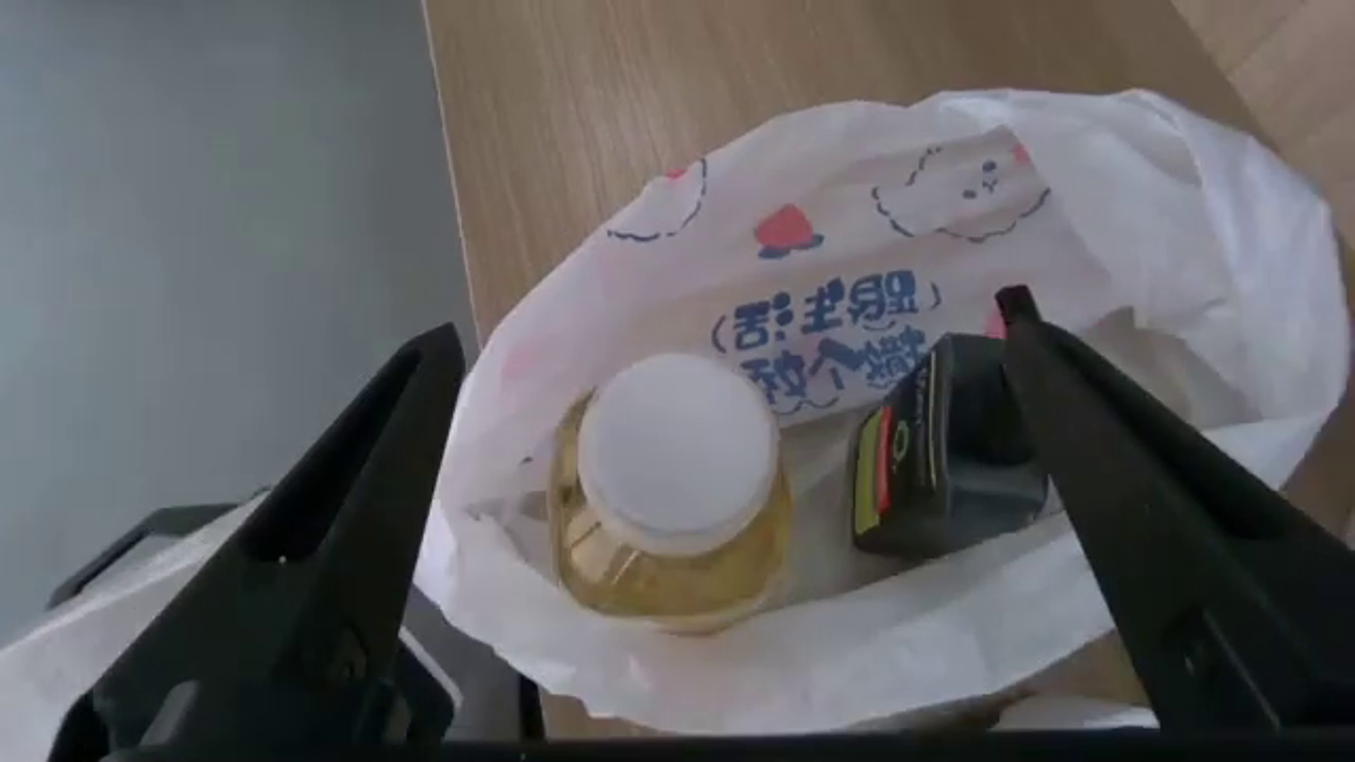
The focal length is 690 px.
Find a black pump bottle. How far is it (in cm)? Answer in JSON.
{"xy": [947, 443], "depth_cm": 20.7}
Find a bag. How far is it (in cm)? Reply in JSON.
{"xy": [890, 233], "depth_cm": 30.5}
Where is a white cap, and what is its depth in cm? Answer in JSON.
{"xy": [667, 492], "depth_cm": 12.5}
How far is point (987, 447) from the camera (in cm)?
20.3
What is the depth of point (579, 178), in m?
0.35
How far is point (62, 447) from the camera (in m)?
1.02
